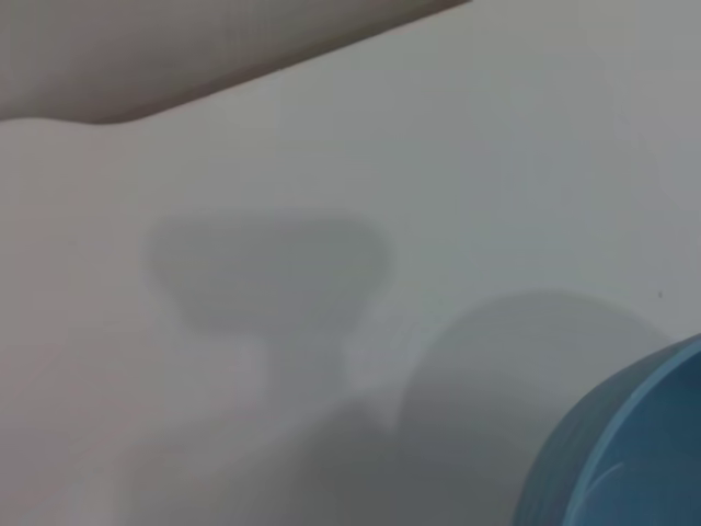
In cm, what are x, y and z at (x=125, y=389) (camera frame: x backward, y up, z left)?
(-26.5, -4.9, 8.6)

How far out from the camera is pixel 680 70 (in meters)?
0.350

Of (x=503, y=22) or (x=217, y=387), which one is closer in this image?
(x=217, y=387)

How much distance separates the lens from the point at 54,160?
0.301m

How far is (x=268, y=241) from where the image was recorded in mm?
294

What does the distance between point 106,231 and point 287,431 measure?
0.381 feet

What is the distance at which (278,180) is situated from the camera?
0.306 meters

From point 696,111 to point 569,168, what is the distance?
0.260 feet

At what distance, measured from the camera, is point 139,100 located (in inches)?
13.94

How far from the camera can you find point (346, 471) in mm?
259

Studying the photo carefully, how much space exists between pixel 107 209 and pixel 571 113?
8.88 inches

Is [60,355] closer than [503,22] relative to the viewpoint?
Yes

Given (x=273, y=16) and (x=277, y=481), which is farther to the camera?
(x=273, y=16)

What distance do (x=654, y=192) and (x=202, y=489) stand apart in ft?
0.796

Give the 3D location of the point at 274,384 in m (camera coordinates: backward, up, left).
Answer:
(-0.270, -0.048, 0.028)

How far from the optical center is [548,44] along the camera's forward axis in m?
0.349

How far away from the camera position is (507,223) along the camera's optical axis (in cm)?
30.7

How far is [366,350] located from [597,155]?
15.1 centimetres

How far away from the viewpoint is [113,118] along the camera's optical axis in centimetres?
35.7

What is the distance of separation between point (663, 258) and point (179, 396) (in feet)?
0.727

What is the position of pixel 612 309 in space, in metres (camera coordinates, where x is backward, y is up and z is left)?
(-0.295, -0.019, -0.118)
